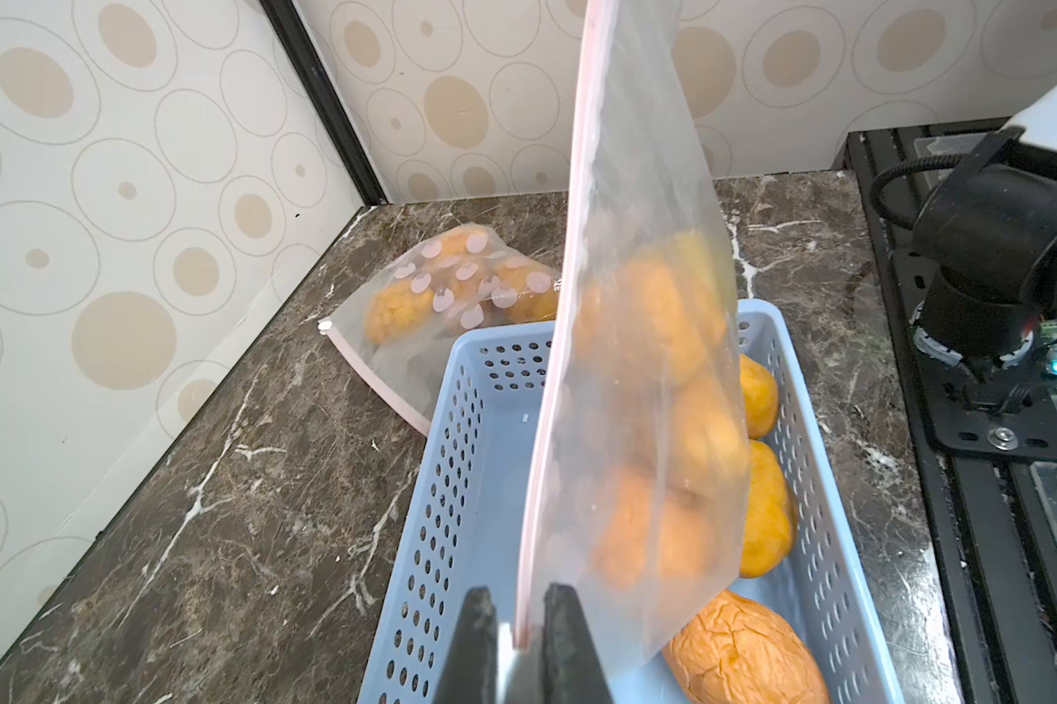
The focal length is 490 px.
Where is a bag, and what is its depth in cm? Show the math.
Pixel: (459, 285)
Edges: (368, 383), (513, 249)
Span in the image = sqrt((513 - 368)^2 + (383 - 249)^2) = 197 px
Real span: about 20.0 cm
Distance = focal length * real span / span in the image = 490 * 20.0 / 197 = 49.7 cm
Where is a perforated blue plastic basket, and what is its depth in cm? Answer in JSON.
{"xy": [459, 547], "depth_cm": 37.4}
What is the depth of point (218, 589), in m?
0.427
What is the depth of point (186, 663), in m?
0.390
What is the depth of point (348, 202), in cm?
85.9
